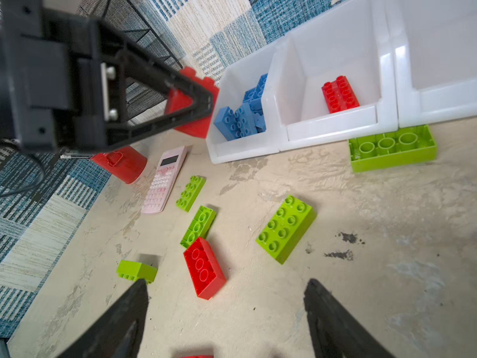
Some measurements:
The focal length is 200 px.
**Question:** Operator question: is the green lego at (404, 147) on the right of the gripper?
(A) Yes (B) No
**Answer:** (A) Yes

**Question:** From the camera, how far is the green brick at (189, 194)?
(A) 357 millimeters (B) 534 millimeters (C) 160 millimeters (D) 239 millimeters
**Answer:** (A) 357 millimeters

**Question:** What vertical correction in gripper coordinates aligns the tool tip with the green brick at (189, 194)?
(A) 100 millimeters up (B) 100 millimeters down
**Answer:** (B) 100 millimeters down

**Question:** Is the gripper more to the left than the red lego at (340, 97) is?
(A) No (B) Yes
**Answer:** (B) Yes

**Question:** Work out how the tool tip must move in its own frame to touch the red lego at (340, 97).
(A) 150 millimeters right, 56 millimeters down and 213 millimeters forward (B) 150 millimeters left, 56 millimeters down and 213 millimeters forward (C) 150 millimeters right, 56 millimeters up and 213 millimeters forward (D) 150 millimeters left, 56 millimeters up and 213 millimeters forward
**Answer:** (C) 150 millimeters right, 56 millimeters up and 213 millimeters forward

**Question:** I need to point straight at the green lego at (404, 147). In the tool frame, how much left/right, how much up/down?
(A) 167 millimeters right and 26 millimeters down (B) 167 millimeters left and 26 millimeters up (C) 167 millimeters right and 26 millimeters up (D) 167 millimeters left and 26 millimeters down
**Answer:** (C) 167 millimeters right and 26 millimeters up

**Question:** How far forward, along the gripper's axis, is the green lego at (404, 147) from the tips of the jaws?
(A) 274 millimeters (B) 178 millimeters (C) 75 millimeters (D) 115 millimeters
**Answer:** (D) 115 millimeters

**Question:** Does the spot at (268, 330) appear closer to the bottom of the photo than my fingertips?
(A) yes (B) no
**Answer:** (A) yes

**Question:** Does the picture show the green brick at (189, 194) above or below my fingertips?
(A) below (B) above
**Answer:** (B) above

